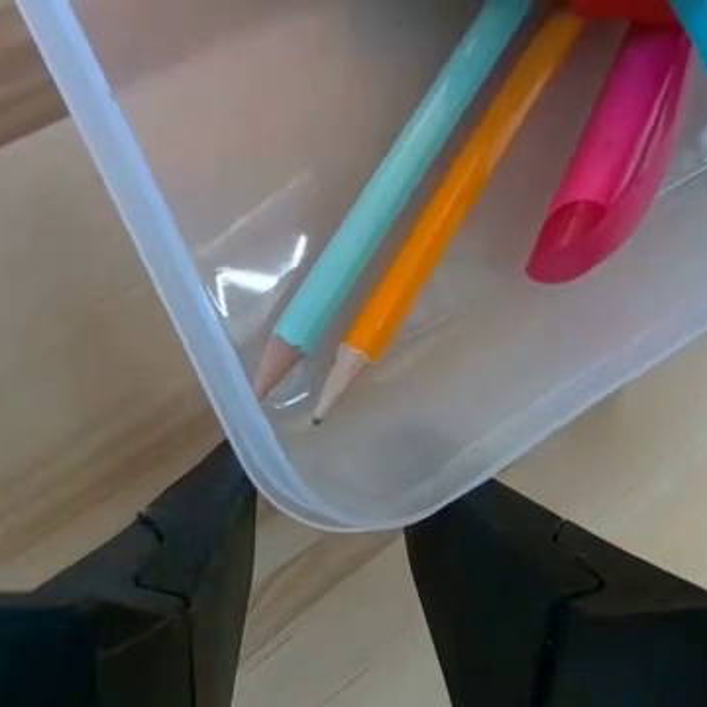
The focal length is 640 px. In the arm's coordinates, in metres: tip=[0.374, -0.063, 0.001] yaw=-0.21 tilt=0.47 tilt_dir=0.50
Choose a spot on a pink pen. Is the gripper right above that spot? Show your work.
Pink pen: at (609, 160)
Where the gripper would land: (311, 457)
Offset right in the picture ~ 0.045 m
Offset up in the picture ~ 0.054 m
Picture right, in the arm's axes = (cos(yaw), sin(yaw)) = (cos(-0.21), sin(-0.21)) = (0.978, -0.208)
Picture up, in the arm's axes = (-sin(yaw), cos(yaw)) = (0.208, 0.978)
Move = offset right * picture right + offset up * picture up = 0.045 * (0.978, -0.208) + 0.054 * (0.208, 0.978) = (0.055, 0.043) m
Target = tip + move = (0.374, -0.063) + (0.055, 0.043) = (0.429, -0.020) m
Length of the move = sqrt(0.055**2 + 0.043**2) = 0.070 m
Lined up (within 0.02 m)? 0.070 >= 0.02, so no
